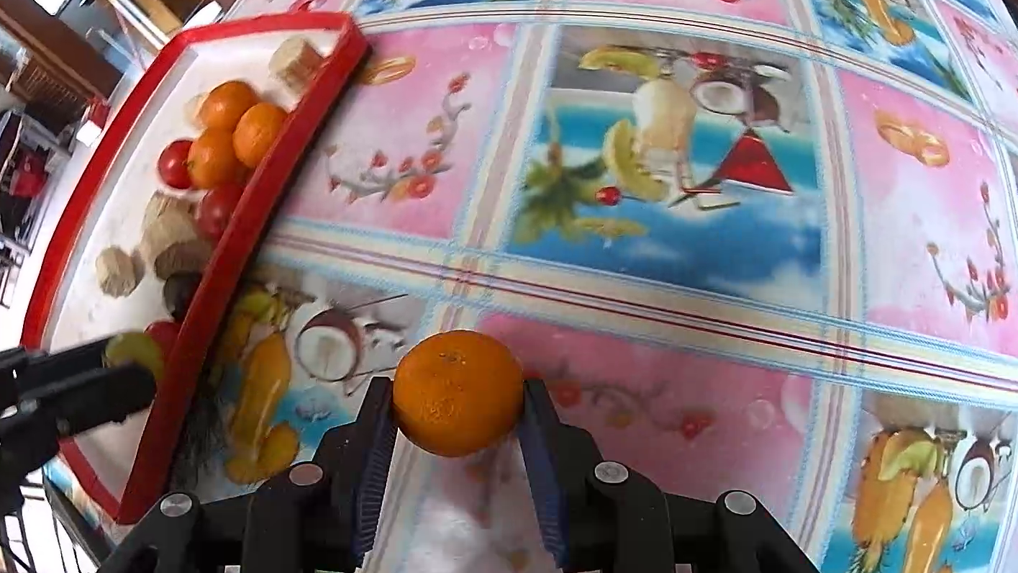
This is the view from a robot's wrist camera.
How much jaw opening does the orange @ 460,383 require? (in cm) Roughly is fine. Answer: 3 centimeters
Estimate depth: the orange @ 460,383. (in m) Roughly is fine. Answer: 0.10 meters
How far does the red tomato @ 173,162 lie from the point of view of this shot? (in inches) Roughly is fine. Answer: 8 inches
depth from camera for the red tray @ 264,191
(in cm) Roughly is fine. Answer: 19 centimeters
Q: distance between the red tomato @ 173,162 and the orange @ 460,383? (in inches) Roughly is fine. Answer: 8 inches
